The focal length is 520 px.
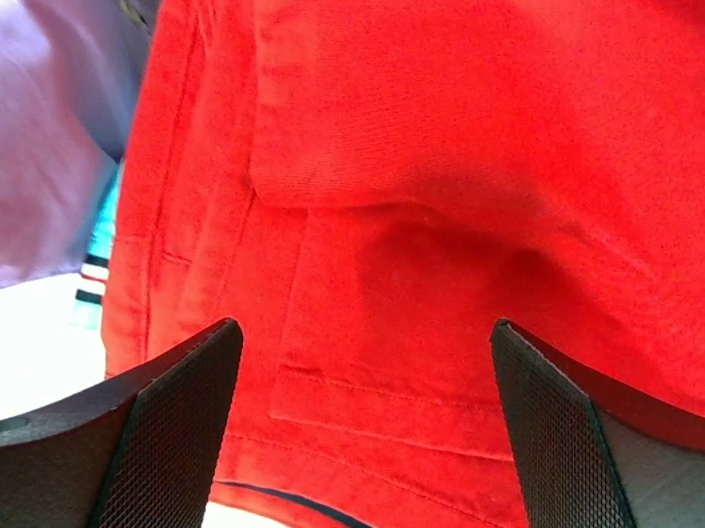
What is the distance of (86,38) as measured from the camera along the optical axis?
19.1 cm

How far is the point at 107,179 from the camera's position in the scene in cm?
21.0

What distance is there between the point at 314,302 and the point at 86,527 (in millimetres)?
147

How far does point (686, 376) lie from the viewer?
188mm

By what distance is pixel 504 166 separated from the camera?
0.588ft

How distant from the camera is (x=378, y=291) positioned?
21.7 cm

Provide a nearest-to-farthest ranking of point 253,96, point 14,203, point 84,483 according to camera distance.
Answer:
point 84,483 < point 14,203 < point 253,96

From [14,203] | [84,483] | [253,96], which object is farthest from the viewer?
[253,96]

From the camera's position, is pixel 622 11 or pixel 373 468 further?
pixel 373 468

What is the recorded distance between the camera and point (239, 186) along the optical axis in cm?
20.5

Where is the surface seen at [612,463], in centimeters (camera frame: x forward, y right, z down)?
(7.5, 3.8, 3.0)

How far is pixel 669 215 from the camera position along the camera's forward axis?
0.17 meters

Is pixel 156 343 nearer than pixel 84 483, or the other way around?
pixel 84 483

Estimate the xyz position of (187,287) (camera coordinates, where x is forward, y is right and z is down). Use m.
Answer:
(0.205, -0.064, 0.009)

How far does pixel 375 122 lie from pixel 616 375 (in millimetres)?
129

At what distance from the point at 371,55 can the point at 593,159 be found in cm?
8.7

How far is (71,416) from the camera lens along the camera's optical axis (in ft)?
0.26

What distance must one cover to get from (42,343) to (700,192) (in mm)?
255

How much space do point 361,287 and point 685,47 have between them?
14.3 centimetres

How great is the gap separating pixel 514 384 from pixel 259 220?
0.399ft

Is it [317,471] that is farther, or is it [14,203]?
[317,471]

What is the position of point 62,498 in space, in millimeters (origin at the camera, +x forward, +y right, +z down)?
(66, -36, 29)

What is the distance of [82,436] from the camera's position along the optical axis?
71mm
